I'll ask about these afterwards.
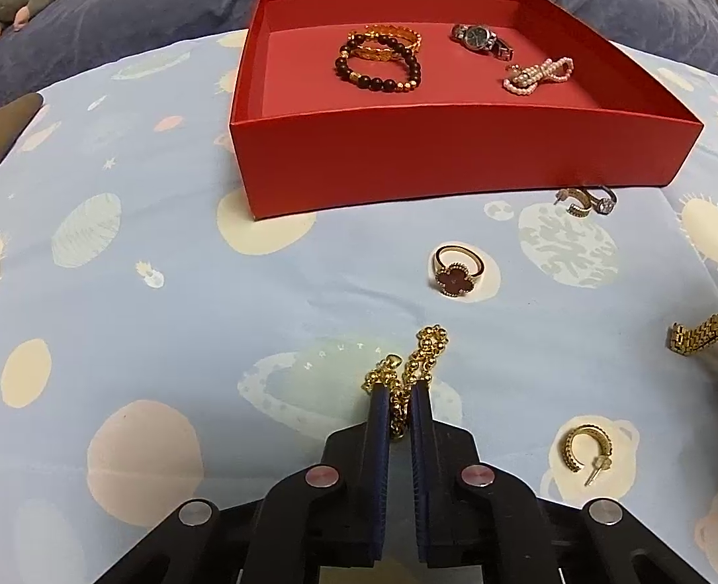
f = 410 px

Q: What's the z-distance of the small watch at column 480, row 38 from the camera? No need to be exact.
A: Along the camera's viewing axis, the small watch at column 480, row 38 is 27 cm out.
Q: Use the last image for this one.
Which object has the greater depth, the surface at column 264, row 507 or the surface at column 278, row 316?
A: Of the surface at column 264, row 507 and the surface at column 278, row 316, the one with the larger depth is the surface at column 278, row 316.
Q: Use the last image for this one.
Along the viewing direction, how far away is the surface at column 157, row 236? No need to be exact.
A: From where the picture was taken, the surface at column 157, row 236 is about 17 cm away.
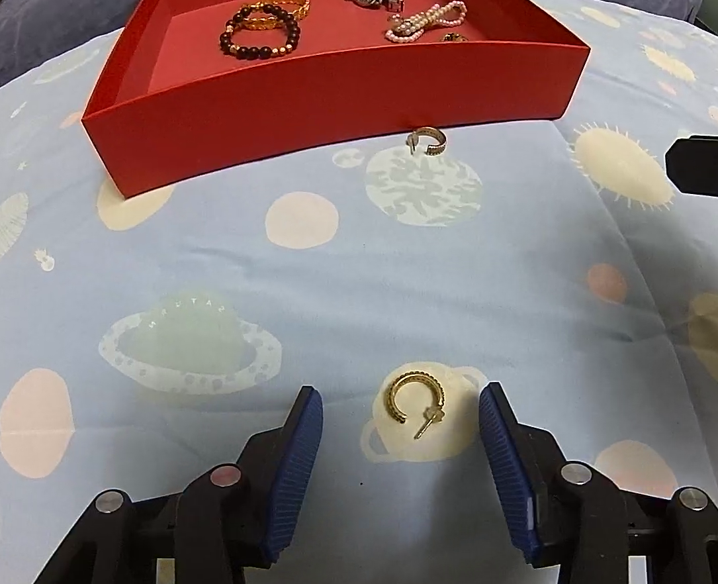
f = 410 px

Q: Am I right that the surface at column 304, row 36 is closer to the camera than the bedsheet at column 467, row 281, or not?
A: No
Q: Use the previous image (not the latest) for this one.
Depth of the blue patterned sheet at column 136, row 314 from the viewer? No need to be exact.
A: From the lens, the blue patterned sheet at column 136, row 314 is about 15 cm away.
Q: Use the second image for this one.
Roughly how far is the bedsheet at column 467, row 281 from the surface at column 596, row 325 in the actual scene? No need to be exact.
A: The direct distance between the bedsheet at column 467, row 281 and the surface at column 596, row 325 works out to 5 cm.
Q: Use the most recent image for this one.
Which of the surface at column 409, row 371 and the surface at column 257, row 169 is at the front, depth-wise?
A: Of the surface at column 409, row 371 and the surface at column 257, row 169, the camera is closer to the surface at column 409, row 371.
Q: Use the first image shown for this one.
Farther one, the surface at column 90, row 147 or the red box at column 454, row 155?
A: In terms of distance to the camera, between the surface at column 90, row 147 and the red box at column 454, row 155 the larger belongs to the surface at column 90, row 147.
